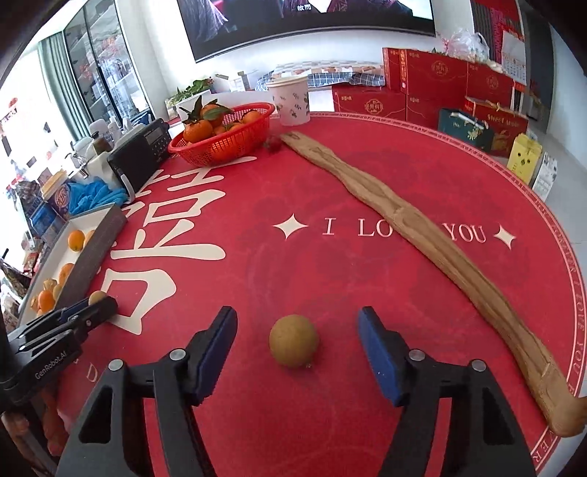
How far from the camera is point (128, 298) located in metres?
0.168

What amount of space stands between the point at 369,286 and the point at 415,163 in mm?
170

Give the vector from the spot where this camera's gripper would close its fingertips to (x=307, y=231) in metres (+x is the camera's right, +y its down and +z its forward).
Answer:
(0.008, -0.052, 0.048)

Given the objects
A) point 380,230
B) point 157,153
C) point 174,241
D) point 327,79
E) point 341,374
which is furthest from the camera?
point 327,79

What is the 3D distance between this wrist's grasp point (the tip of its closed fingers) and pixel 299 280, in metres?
0.027

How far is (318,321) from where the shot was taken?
0.129 m

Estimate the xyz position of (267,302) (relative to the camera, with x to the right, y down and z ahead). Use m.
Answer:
(-0.018, 0.034, 0.144)

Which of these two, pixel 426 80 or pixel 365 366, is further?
pixel 426 80

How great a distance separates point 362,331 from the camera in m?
0.105

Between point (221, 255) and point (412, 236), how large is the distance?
5.81 inches

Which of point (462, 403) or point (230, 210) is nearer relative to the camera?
point (462, 403)

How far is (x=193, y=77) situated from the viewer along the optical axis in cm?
139.6

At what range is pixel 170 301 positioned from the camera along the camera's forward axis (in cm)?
15.7

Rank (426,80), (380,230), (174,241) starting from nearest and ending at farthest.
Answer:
(380,230) → (174,241) → (426,80)

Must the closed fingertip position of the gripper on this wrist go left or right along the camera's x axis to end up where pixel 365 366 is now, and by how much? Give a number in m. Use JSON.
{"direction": "right", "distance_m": 0.036}

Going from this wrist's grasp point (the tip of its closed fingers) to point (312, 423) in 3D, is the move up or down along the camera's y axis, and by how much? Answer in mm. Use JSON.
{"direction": "down", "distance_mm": 52}

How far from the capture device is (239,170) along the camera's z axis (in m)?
0.270

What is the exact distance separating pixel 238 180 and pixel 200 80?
6.439ft

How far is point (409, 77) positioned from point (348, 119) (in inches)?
39.98

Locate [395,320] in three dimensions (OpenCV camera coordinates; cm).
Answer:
(5.8, 4.1, 11.9)

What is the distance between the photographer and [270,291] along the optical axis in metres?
0.149

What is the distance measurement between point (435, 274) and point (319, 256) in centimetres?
8.3

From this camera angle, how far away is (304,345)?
10.3 centimetres

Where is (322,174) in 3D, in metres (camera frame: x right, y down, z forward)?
(0.028, -0.080, 0.226)

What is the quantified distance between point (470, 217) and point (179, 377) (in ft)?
0.749

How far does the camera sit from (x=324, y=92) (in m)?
1.206

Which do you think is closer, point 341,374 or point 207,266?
point 341,374
